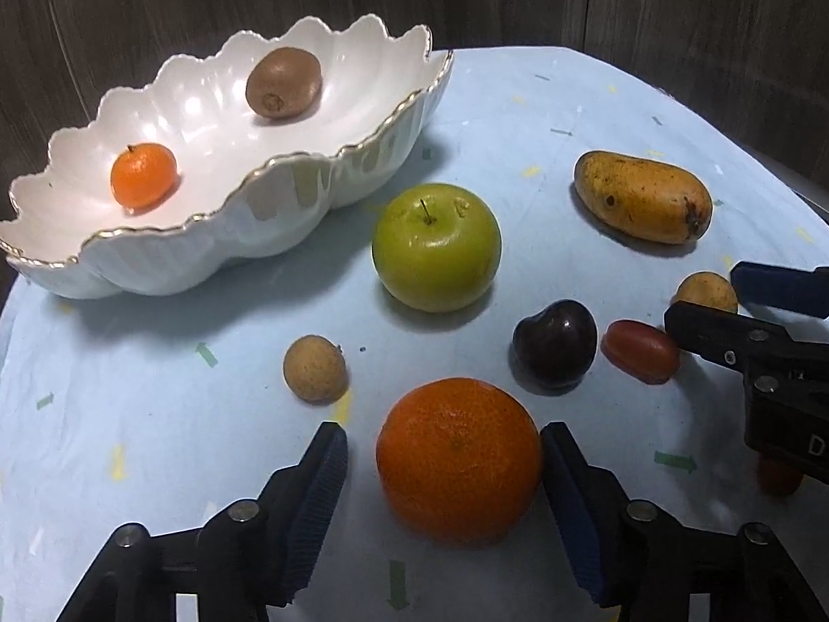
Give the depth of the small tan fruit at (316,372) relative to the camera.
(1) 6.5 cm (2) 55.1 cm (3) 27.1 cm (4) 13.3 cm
(4)
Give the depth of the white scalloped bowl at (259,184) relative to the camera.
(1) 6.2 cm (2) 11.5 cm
(2)
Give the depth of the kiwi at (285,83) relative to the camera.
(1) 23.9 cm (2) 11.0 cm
(1)
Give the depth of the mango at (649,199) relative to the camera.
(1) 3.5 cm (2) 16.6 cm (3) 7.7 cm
(2)
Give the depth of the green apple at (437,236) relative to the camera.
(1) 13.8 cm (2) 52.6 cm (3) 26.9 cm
(1)
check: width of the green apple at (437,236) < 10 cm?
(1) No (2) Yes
(2)
